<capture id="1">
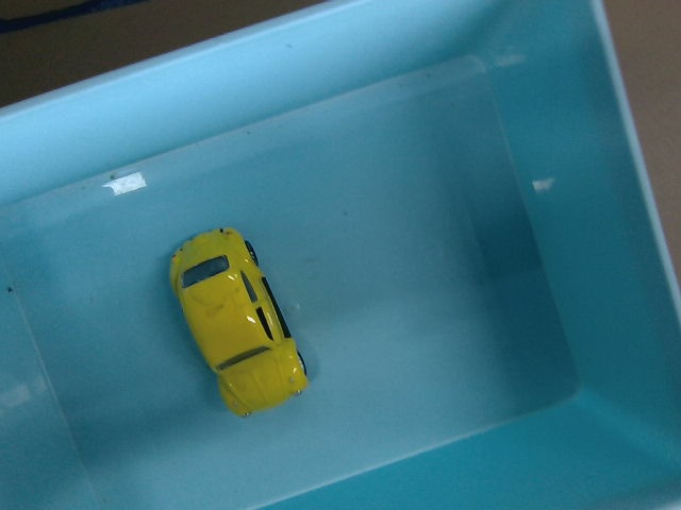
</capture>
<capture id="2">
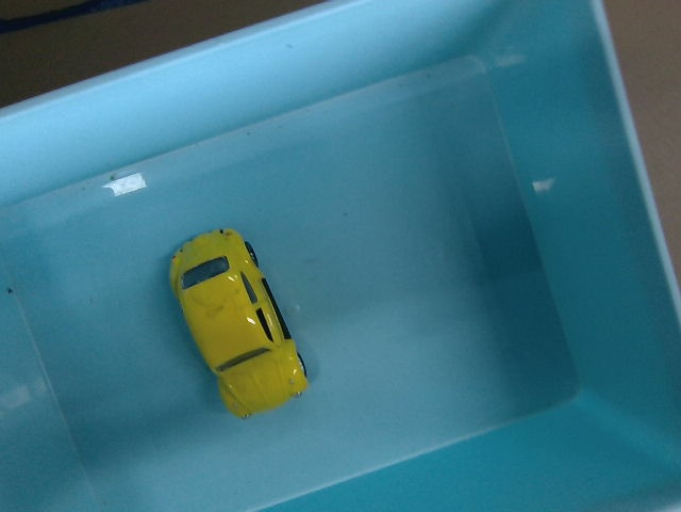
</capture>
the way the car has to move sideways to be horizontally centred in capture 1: right.
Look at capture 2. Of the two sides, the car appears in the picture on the left.
